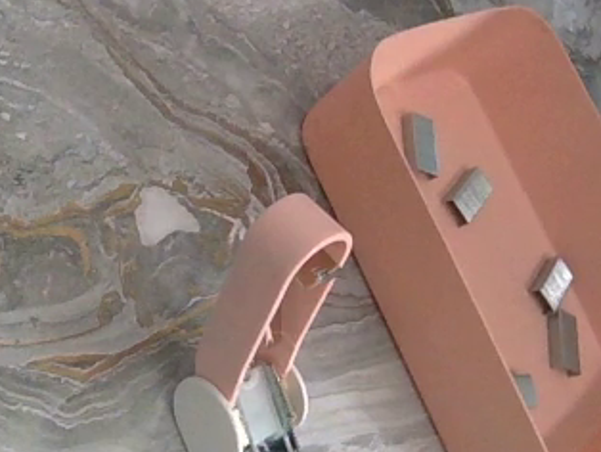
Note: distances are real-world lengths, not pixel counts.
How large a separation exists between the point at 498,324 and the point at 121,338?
0.535ft

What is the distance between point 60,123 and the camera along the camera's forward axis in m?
0.212

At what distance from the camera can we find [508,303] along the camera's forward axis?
315 millimetres

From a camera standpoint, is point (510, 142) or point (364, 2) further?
point (510, 142)

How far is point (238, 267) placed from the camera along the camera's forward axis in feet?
0.577

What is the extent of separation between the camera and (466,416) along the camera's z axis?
0.830ft

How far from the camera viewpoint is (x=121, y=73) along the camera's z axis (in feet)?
0.755

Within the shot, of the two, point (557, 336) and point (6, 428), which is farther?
point (557, 336)

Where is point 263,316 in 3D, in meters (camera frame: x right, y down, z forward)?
(-0.009, 0.021, 0.173)

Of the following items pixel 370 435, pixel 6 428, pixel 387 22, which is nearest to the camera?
pixel 6 428

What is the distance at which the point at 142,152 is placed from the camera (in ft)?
0.745

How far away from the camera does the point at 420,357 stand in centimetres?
26.1

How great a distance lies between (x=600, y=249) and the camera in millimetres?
336

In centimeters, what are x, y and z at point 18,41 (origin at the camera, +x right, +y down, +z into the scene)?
(-8.2, -5.4, 21.0)

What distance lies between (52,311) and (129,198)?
0.138 feet

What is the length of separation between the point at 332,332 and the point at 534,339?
0.354 feet

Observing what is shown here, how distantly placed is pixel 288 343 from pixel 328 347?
55 mm

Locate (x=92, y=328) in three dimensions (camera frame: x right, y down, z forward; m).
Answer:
(-0.056, 0.028, 0.200)

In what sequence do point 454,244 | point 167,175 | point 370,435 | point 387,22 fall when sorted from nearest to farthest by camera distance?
point 167,175, point 370,435, point 454,244, point 387,22

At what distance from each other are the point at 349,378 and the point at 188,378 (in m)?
0.071

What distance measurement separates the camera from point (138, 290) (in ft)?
0.697

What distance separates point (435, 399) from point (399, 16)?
6.59 inches

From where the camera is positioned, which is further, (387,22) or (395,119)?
(387,22)
